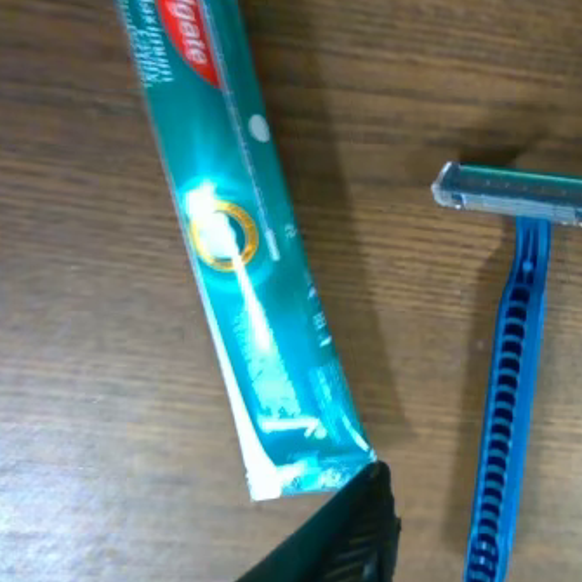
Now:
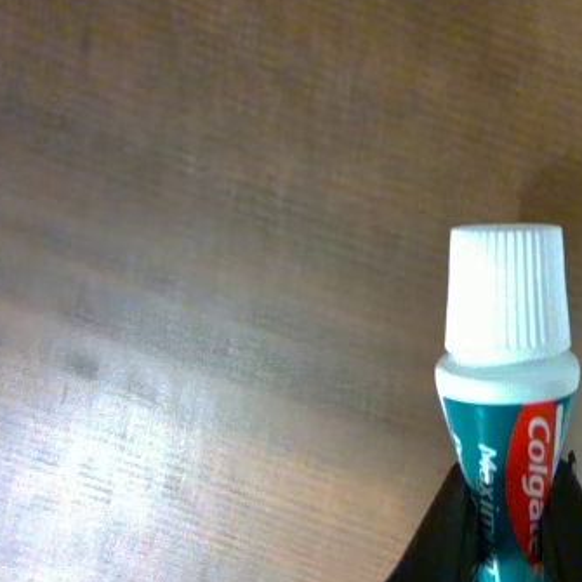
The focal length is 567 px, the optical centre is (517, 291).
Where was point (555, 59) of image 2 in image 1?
out of view
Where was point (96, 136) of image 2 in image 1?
out of view
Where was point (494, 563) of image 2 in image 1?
moved
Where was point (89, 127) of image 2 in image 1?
out of view
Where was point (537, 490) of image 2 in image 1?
moved
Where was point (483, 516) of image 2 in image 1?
on the gripper
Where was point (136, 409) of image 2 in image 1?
out of view
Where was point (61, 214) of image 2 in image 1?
out of view
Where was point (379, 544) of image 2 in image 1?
[121, 250]
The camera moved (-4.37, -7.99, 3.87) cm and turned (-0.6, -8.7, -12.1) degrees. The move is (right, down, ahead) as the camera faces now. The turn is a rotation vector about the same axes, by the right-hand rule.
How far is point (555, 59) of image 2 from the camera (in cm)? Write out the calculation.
In image 1: out of view, so can't triangulate
Estimated depth ≈ 9.3 cm
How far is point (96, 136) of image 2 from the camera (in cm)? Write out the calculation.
In image 1: out of view, so can't triangulate
Estimated depth ≈ 10.1 cm
